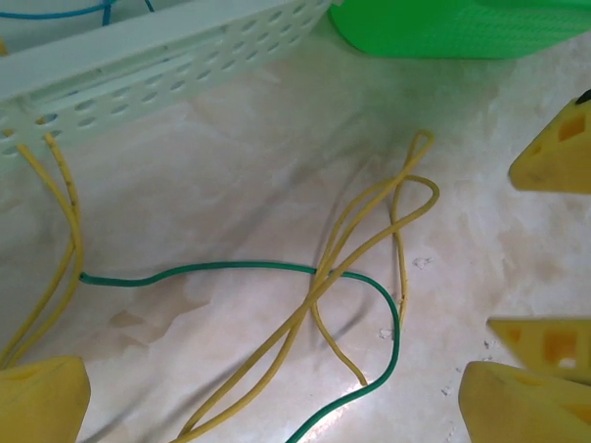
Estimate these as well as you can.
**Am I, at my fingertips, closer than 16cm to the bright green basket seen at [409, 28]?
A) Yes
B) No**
B

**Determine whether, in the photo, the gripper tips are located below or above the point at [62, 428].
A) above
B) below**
A

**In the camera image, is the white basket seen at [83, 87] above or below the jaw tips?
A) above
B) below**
A

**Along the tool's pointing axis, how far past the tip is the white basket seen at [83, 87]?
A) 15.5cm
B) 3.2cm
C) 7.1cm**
C

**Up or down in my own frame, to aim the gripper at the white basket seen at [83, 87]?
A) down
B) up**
B

